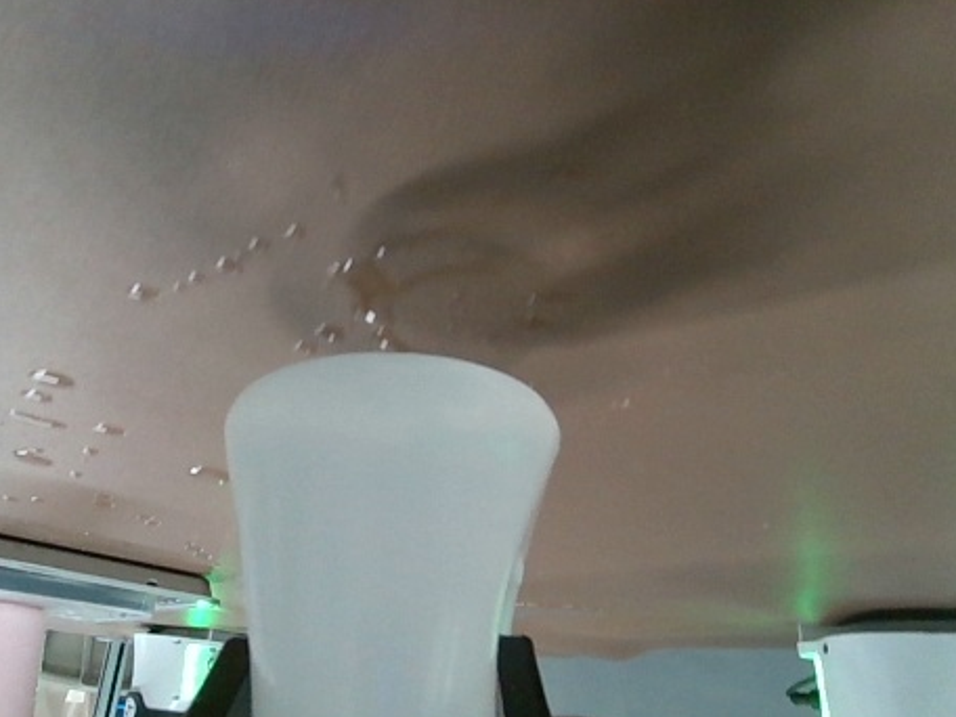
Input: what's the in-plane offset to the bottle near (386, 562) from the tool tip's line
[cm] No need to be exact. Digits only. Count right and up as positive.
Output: (0, 3)
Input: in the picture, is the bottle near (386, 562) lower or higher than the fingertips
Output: higher
